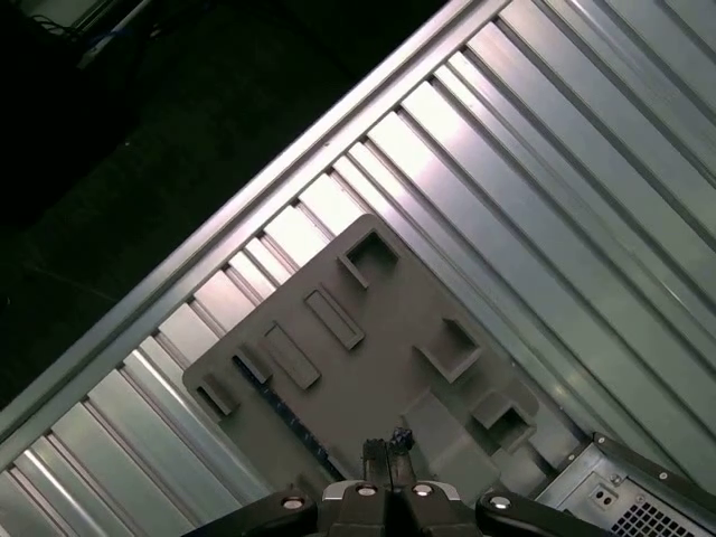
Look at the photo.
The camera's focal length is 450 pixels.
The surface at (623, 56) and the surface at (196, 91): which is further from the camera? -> the surface at (196, 91)
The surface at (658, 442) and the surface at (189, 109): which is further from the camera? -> the surface at (189, 109)
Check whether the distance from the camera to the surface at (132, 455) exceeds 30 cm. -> yes
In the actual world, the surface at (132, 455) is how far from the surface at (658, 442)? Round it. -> roughly 44 cm
